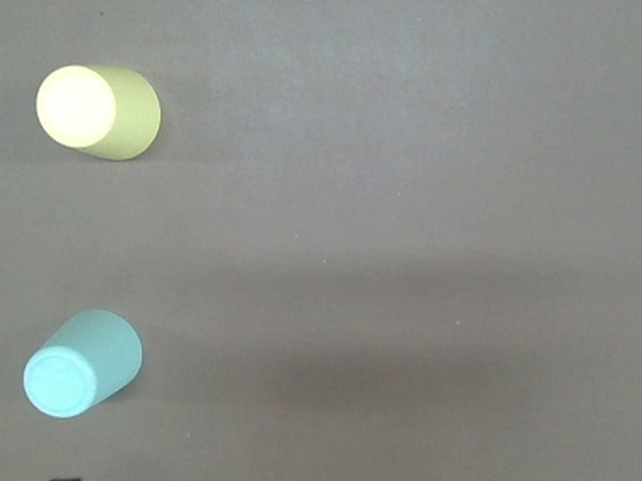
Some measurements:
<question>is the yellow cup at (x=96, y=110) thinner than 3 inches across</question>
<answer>yes</answer>
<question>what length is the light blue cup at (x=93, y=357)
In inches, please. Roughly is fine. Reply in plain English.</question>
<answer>Approximately 4 inches.</answer>
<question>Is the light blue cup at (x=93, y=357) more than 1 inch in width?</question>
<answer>yes</answer>
